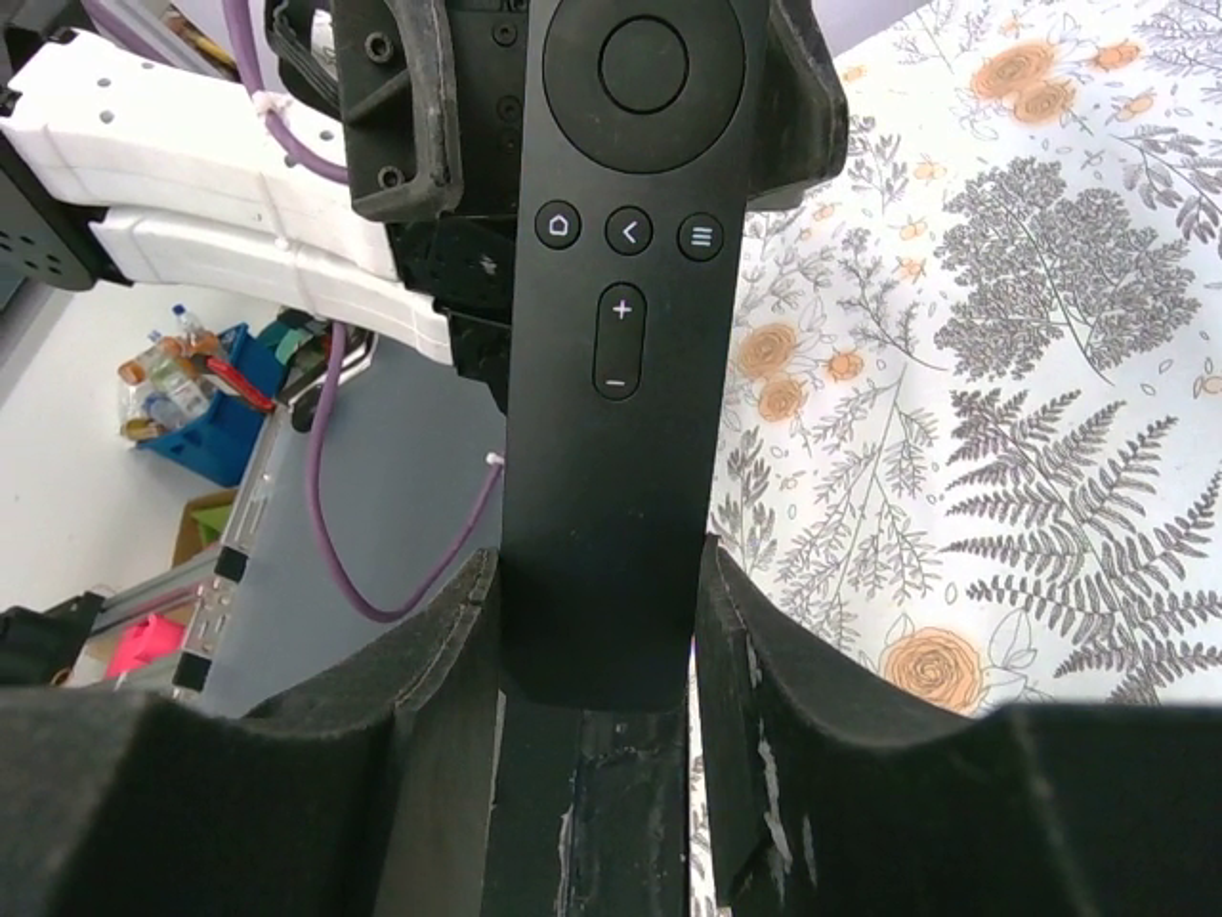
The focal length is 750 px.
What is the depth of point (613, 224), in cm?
12.5
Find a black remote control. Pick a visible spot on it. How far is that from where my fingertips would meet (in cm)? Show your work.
Where the fingertips would meet: pixel (604, 563), depth ≈ 14.9 cm
Black remote control: pixel (642, 86), depth ≈ 12.0 cm
Forward = object depth − fingertip depth = 12.0 − 14.9 = -2.9 cm
Right of the fingertips ≈ 0.6 cm
Down from the fingertips ≈ -8.0 cm
Straight-line distance = √(forward² + right² + down²) = √((-2.9)² + 0.6² + (-8.0)²) = 8.5 cm
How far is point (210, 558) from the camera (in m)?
0.75
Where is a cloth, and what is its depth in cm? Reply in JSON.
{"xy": [969, 459], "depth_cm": 33.7}
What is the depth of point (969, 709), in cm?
28.7
